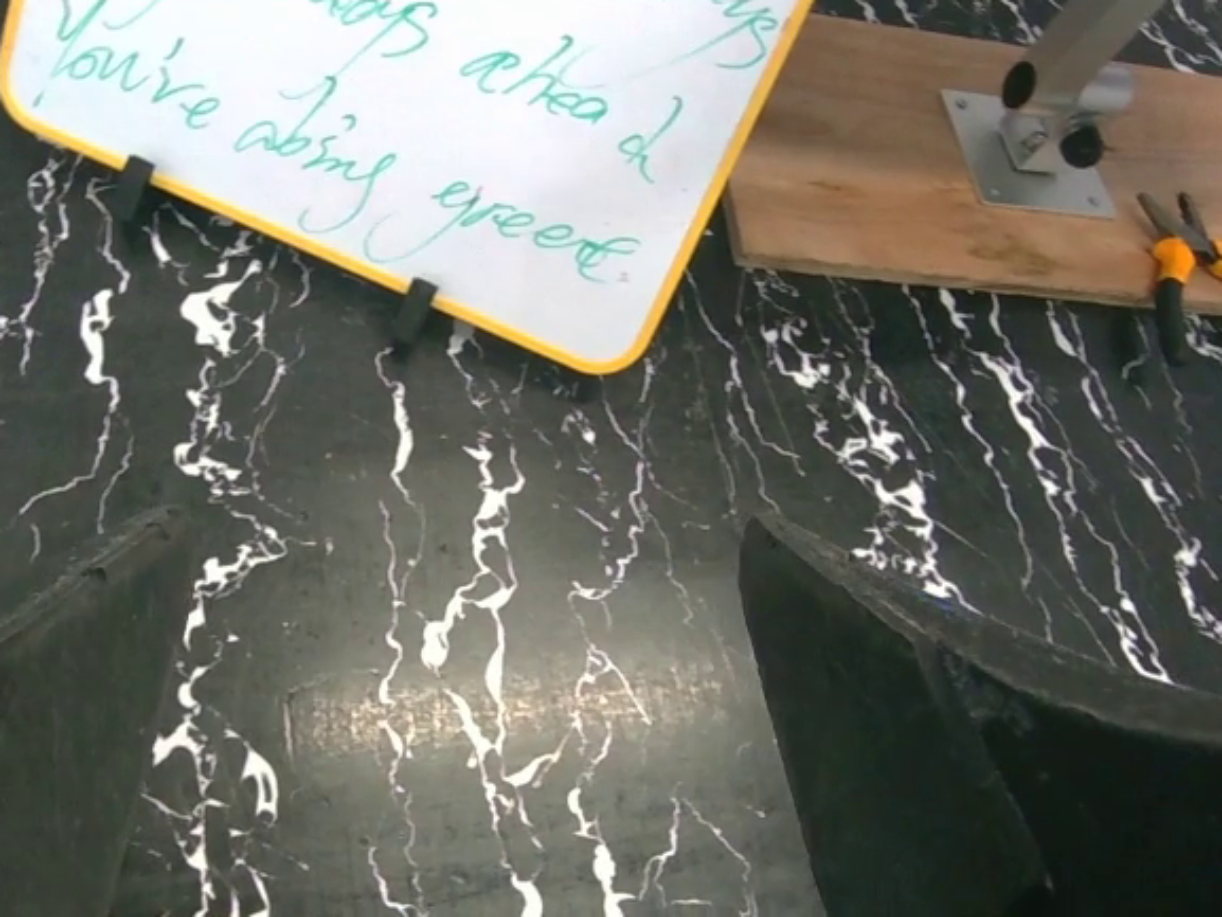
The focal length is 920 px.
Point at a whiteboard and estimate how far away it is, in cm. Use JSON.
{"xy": [439, 81], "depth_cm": 42.1}
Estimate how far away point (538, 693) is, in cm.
39.2
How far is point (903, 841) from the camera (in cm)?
9.3
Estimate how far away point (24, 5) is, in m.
0.44
